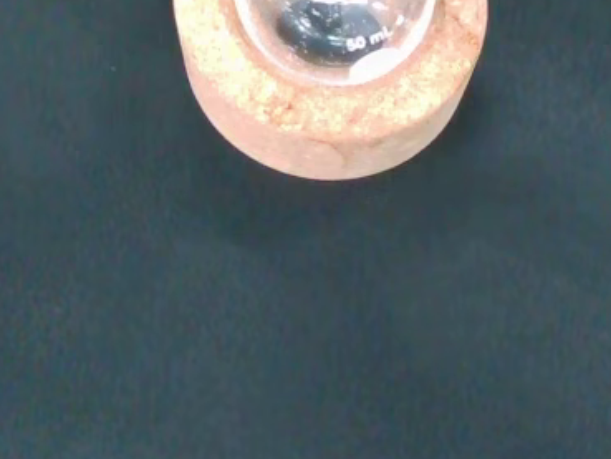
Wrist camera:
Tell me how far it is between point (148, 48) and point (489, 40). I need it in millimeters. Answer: 95
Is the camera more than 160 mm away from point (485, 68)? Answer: yes
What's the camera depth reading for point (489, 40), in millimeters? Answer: 285
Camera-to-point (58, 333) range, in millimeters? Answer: 256
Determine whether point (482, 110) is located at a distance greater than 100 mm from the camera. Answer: yes
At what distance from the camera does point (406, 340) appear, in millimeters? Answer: 259
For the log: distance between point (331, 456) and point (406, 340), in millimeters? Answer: 35
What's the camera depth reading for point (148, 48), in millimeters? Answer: 279
